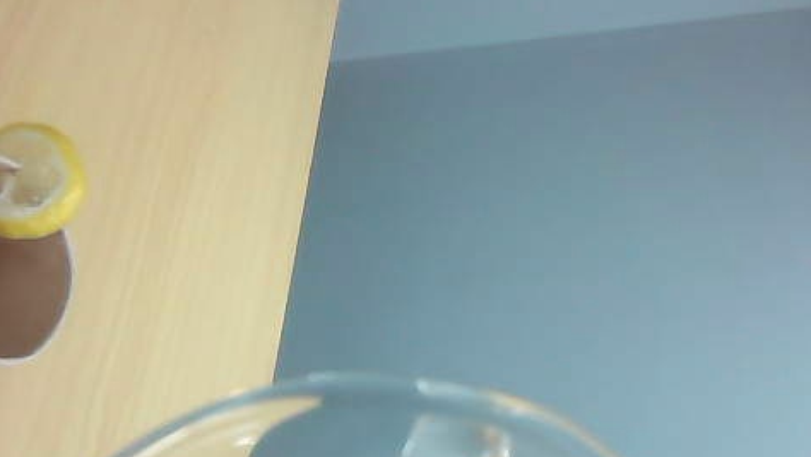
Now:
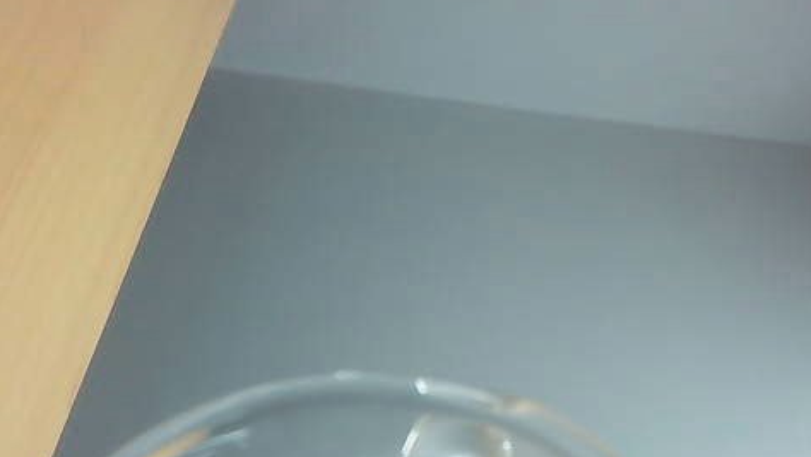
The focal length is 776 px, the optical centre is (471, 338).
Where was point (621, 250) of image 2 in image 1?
[780, 151]
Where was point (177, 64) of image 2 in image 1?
[301, 54]
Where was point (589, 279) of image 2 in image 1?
[748, 189]
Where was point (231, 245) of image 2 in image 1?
[383, 227]
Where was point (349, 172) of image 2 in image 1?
[480, 131]
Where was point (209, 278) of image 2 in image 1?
[368, 262]
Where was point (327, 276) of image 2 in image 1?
[477, 239]
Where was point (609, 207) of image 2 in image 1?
[759, 108]
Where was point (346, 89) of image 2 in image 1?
[463, 50]
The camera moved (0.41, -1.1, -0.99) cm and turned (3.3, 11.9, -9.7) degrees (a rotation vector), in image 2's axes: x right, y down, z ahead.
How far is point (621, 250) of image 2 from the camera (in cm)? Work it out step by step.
Match in image 1: (780, 151)
Lens distortion: small
Without the rotation = (780, 151) rotated by (-3.3, -11.9, 9.7) degrees = (625, 245)
Parallax in y = 245 - 250 = -5 px, too small to triangulate
Estimated depth ~ 219.5 cm
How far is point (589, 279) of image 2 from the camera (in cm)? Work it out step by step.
Match in image 1: (748, 189)
Lens distortion: small
Without the rotation = (748, 189) rotated by (-3.3, -11.9, 9.7) degrees = (592, 274)
Parallax in y = 274 - 279 = -5 px, too small to triangulate
Estimated depth ~ 213.6 cm
